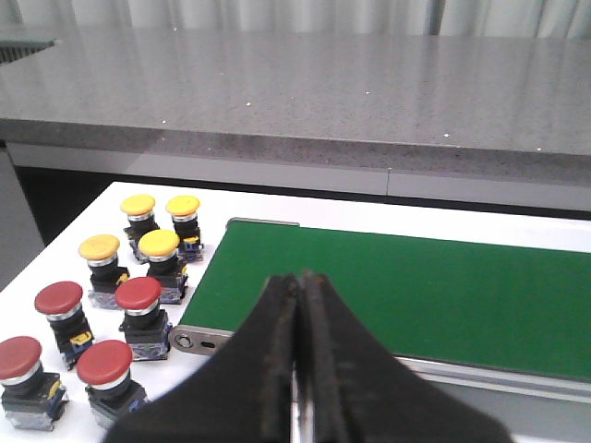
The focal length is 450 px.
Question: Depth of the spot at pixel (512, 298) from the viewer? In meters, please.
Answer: 0.384 m

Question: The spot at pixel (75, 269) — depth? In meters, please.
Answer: 0.529 m

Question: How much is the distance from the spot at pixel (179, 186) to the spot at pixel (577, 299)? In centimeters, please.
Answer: 53.3 cm

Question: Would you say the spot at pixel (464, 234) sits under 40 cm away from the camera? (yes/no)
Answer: no

